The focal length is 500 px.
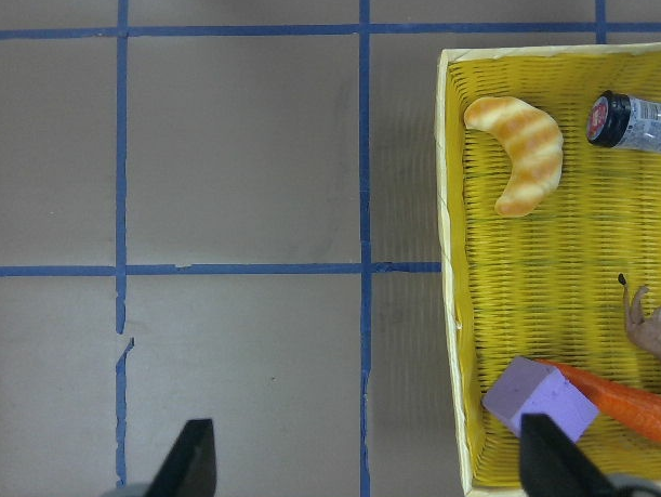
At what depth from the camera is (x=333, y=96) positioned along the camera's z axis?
1.630ft

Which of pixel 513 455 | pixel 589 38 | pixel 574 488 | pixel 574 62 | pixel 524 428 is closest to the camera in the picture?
pixel 574 488

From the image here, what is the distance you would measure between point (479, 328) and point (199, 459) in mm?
401

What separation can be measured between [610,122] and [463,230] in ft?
0.516

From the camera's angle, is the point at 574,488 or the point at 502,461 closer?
the point at 574,488

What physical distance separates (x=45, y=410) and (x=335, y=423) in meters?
0.292

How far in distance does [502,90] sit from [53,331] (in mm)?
498

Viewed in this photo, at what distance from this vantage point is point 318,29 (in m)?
0.497

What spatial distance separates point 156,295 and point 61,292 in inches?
3.80

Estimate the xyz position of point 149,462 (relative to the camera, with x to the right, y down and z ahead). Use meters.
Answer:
(-0.181, 0.215, 0.501)

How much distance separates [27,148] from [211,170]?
187mm

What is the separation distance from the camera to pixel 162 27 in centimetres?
49.7

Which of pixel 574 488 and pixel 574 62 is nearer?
pixel 574 488

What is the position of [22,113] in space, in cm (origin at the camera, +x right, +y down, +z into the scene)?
(-30.9, -13.6, 49.9)

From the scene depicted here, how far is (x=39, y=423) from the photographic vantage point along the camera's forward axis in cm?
50.2

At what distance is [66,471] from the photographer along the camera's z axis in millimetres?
502

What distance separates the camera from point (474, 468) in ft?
1.440

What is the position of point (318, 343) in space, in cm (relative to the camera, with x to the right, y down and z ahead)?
(-1.2, 9.4, 49.9)

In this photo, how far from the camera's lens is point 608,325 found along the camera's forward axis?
0.487 m

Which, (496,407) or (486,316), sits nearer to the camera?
(496,407)

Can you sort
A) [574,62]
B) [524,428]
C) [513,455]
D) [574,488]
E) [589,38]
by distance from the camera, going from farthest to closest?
[589,38], [513,455], [574,62], [524,428], [574,488]

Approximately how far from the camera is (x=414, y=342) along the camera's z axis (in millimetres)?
498

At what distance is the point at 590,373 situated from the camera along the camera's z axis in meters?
0.486
